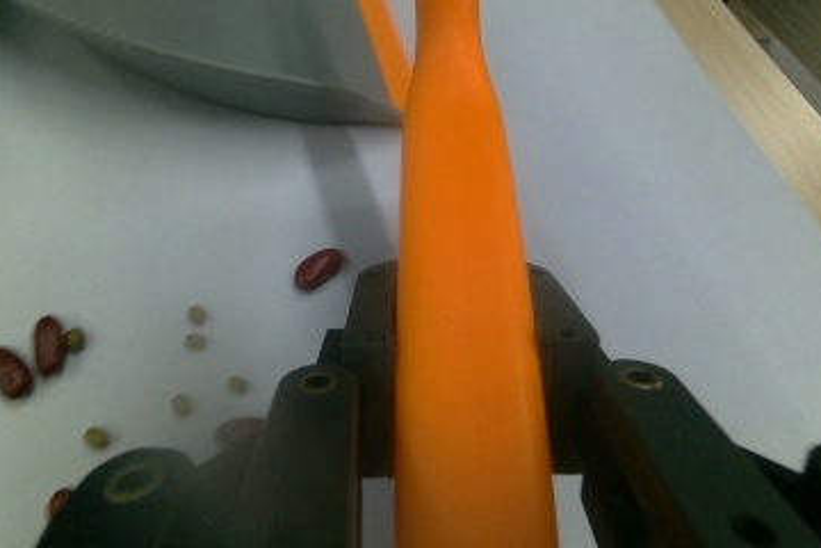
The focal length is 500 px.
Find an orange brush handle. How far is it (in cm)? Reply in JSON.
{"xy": [473, 480], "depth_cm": 6.6}
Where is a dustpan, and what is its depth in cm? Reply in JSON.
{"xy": [299, 60], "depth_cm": 19.1}
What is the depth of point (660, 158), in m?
0.210
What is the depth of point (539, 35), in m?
0.237
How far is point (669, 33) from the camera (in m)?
0.262
